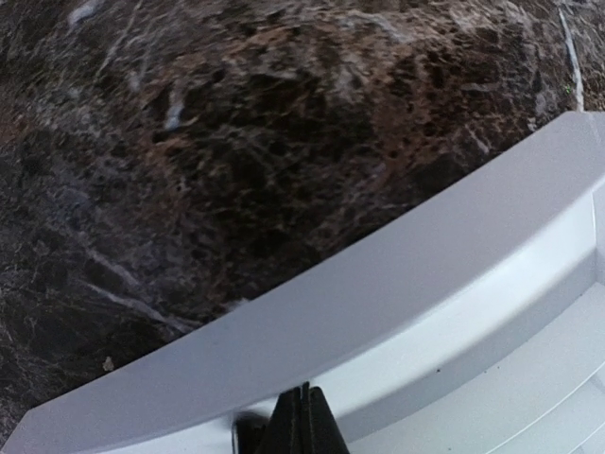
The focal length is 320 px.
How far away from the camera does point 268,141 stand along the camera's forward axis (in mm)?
74

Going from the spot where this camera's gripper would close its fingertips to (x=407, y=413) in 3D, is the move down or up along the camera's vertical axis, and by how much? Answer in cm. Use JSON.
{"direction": "down", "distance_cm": 1.8}

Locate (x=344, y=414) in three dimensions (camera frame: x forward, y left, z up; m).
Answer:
(0.102, -0.018, -0.067)

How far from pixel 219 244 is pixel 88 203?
3.8 centimetres

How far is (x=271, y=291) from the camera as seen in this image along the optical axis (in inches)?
3.37

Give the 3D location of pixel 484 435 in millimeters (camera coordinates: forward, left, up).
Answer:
(104, -82, -90)

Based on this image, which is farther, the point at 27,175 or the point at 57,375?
the point at 57,375

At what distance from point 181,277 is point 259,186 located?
3.3 centimetres

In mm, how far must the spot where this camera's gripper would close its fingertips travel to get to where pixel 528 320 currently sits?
85

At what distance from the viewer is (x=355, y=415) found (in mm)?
103

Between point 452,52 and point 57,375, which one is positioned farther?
point 57,375

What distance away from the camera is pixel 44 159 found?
0.07 meters

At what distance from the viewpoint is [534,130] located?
7.8 centimetres

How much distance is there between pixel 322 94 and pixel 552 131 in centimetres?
7.4

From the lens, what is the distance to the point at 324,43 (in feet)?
0.22

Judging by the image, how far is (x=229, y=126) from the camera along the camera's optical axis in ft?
0.24

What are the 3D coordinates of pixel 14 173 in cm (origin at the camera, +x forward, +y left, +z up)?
(7.0, 8.3, 1.6)

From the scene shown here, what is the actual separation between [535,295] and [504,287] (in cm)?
1.9

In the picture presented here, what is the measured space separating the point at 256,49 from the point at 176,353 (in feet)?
0.28

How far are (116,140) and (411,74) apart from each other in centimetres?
7.5

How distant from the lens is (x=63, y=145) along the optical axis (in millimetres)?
70

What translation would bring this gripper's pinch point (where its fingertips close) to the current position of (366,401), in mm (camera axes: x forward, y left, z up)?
(8, -22, -6)

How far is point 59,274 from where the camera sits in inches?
3.19

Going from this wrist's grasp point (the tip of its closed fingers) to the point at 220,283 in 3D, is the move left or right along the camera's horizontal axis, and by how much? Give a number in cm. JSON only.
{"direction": "left", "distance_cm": 2.2}
